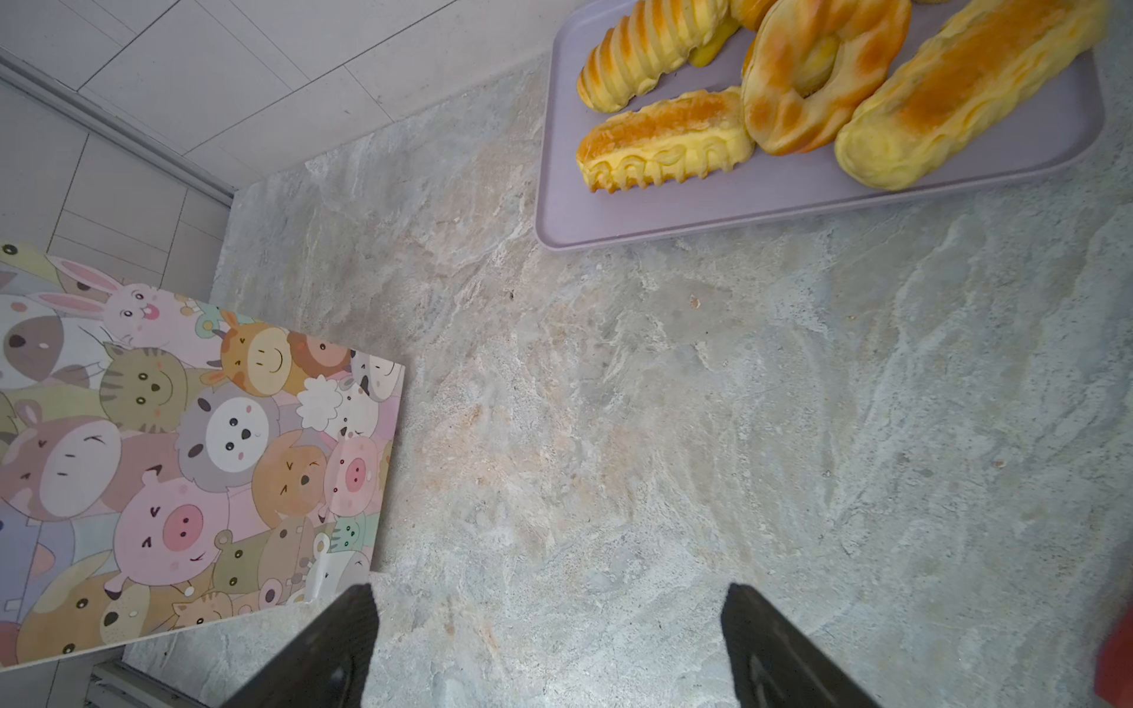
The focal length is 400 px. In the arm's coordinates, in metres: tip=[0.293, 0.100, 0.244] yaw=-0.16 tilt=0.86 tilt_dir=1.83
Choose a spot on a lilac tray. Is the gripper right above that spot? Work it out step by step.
Lilac tray: pixel (796, 185)
Going straight down, the gripper lands at: (676, 543)
Offset right in the picture: about 0.117 m
Offset up in the picture: about 0.247 m
Picture right, in the arm's axes = (cos(yaw), sin(yaw)) = (cos(-0.16), sin(-0.16)) = (0.987, -0.159)
Picture up, in the arm's axes = (-sin(yaw), cos(yaw)) = (0.159, 0.987)
Move = offset right * picture right + offset up * picture up = 0.117 * (0.987, -0.159) + 0.247 * (0.159, 0.987) = (0.155, 0.225) m
Goal = tip + move = (0.293, 0.100) + (0.155, 0.225) = (0.448, 0.325) m
Distance to move = sqrt(0.155^2 + 0.225^2) = 0.273 m
Lined up (within 0.02 m)? 0.273 >= 0.02, so no
